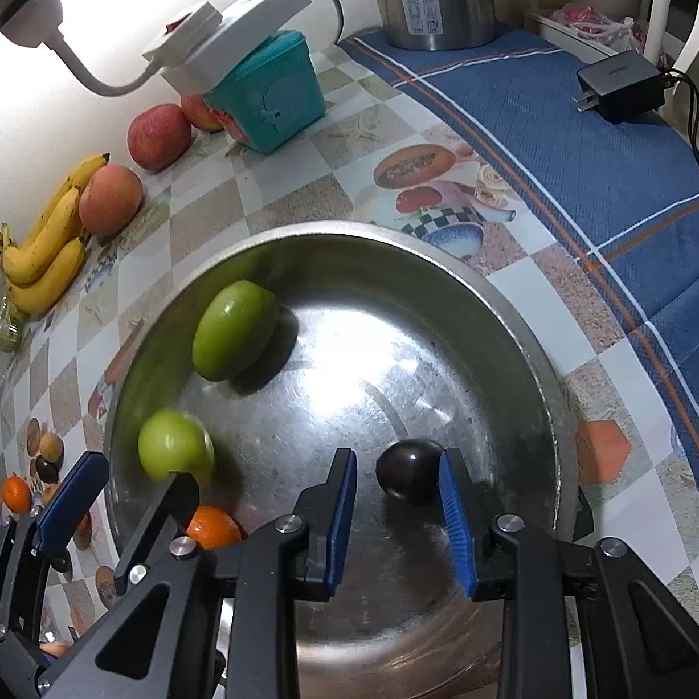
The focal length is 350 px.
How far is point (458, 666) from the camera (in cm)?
9.7
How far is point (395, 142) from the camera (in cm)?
20.6
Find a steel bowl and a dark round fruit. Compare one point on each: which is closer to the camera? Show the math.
Steel bowl: at (391, 343), depth ~ 16.7 cm
Dark round fruit: at (407, 466), depth ~ 12.7 cm
Comparison: 12.7 < 16.7
Answer: dark round fruit
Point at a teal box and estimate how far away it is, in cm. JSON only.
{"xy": [271, 96], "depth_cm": 18.5}
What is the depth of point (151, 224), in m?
0.236
